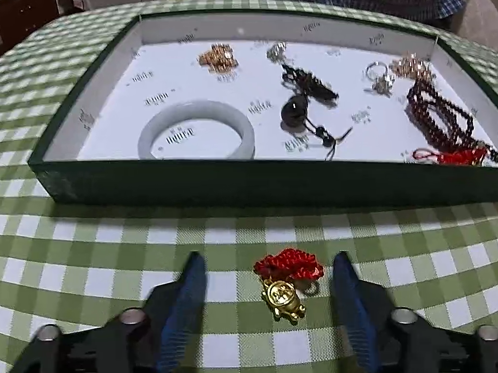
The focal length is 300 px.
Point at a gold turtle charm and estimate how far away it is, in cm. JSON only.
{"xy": [281, 297], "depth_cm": 11.8}
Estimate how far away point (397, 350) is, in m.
0.07
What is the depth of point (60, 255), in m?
0.12
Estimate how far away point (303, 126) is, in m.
0.19
